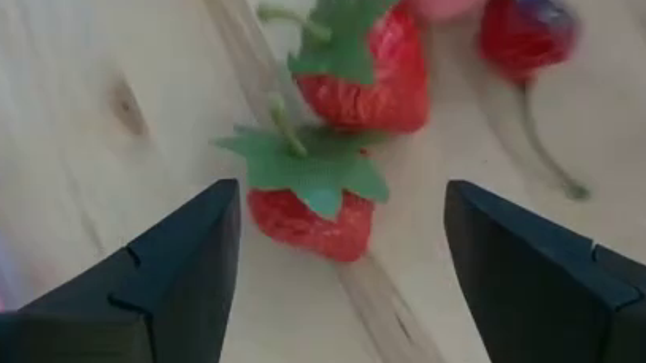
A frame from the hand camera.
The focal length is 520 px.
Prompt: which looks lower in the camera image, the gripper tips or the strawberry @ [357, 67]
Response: In the camera image, the gripper tips appear lower than the strawberry @ [357, 67].

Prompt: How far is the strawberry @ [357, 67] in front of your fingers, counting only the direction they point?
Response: For the fingertips to be even with the strawberry @ [357, 67], the arm must advance 1.4cm.

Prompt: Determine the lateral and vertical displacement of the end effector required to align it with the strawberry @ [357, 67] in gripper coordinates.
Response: Aligning the claw with the strawberry @ [357, 67] in the gripper frame takes 0.1cm to the right and 2.5cm up.

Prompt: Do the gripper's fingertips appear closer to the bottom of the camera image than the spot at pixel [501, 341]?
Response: No.

